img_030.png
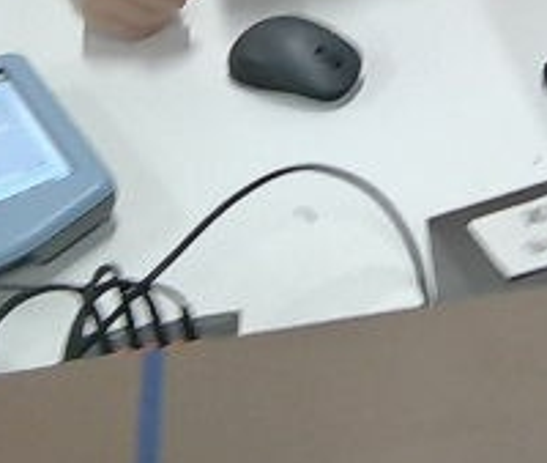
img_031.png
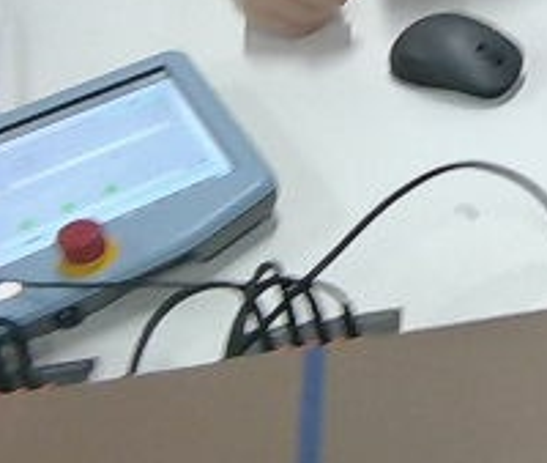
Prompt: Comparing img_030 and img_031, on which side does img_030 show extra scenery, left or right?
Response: Right

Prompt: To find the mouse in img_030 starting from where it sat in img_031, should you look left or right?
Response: Left

